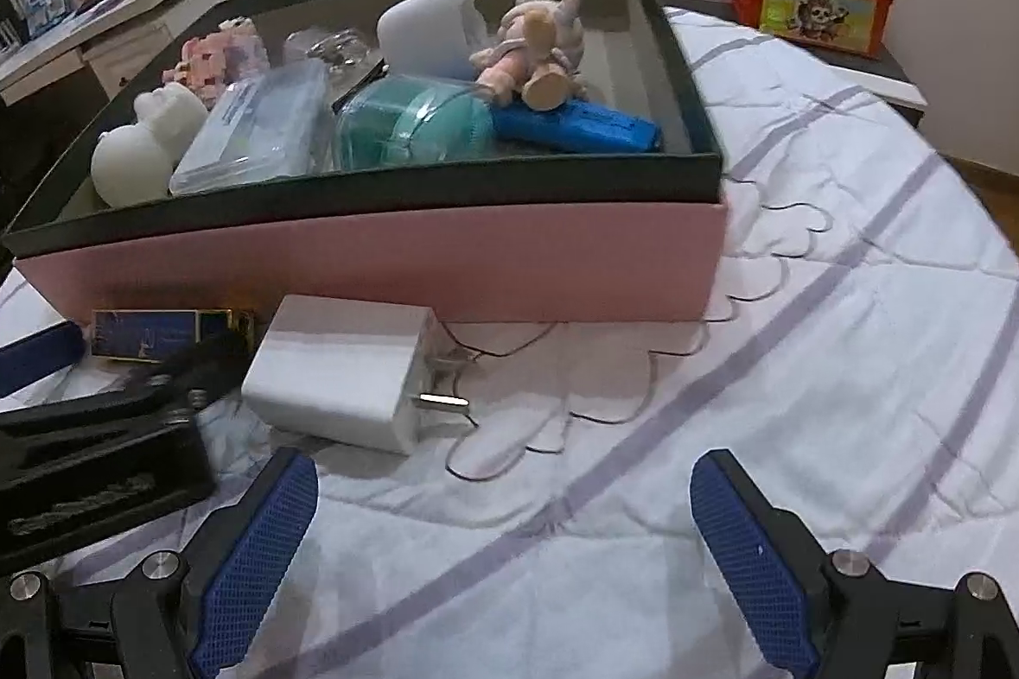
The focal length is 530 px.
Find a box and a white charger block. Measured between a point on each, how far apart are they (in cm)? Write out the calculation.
Box: at (801, 9), depth ≈ 80.5 cm
White charger block: at (340, 371), depth ≈ 13.7 cm
Offset in the image plane ≈ 89.6 cm
Depth offset = 80.5 - 13.7 = 66.8 cm
Total distance = sqrt(offset in the image plane^2 + depth offset^2) = sqrt(89.6^2 + 66.8^2) = 111.8 cm
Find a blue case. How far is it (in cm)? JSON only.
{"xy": [580, 126], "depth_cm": 19.4}
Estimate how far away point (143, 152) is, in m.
0.207
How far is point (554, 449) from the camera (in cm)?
13.6
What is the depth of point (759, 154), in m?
0.195
